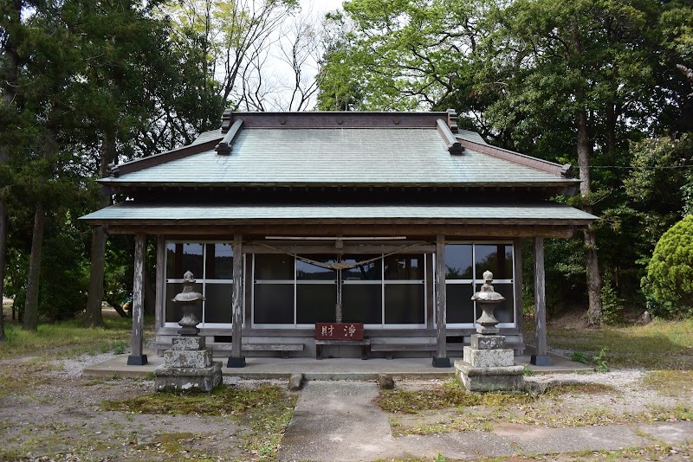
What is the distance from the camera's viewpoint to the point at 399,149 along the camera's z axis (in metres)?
13.2

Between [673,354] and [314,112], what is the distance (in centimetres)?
1133

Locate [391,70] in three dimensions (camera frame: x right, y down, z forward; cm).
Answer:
(244, -863, 2761)

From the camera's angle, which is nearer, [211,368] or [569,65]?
[211,368]

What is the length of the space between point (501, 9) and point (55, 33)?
1746cm

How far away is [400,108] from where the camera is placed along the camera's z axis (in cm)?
2808

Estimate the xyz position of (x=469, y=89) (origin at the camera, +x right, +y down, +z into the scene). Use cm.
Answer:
(600, -693, 2517)

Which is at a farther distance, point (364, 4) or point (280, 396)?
point (364, 4)

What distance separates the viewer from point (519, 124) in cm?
2236

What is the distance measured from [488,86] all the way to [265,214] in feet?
52.4

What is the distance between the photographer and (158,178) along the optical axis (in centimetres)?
1119

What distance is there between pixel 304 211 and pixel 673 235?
1286 cm

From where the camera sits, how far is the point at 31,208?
52.9ft

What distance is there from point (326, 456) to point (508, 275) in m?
7.32

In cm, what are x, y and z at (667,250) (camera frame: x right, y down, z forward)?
(1024, 62, 1641)

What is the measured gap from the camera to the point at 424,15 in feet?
87.0

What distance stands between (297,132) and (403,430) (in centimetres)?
981

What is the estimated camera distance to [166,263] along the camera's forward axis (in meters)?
11.8

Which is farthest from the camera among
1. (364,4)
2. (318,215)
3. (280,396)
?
(364,4)

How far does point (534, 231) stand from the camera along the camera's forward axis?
10.2 metres

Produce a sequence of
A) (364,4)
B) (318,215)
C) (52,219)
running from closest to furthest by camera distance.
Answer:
(318,215)
(52,219)
(364,4)

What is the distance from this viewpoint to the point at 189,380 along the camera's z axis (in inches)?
333

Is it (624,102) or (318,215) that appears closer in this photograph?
(318,215)
